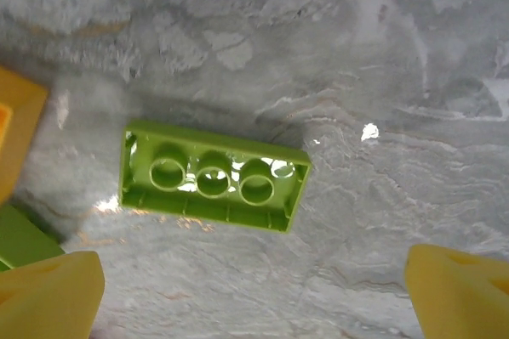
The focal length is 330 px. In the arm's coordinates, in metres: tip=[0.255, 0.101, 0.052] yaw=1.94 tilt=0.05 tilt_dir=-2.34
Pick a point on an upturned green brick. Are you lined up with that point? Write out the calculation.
Upturned green brick: pixel (213, 175)
Where the gripper would land: (253, 203)
Gap right in the image ≈ -0.014 m
Gap up in the image ≈ 0.010 m
Image right, in the arm's axes = (cos(yaw), sin(yaw)) = (cos(1.94), sin(1.94)) = (-0.361, 0.933)
Image up, in the arm's axes = (-sin(yaw), cos(yaw)) = (-0.933, -0.361)
Move = gap right × image right + gap up × image up = -0.014 × (-0.361, 0.933) + 0.010 × (-0.933, -0.361) = (-0.004, -0.017) m
Target = tip + move = (0.255, 0.101) + (-0.004, -0.017) = (0.251, 0.084) m
Distance to move = √((-0.004)² + (-0.017)²) = 0.017 m
Lined up (within 0.02 m)? 0.017 < 0.02, so yes
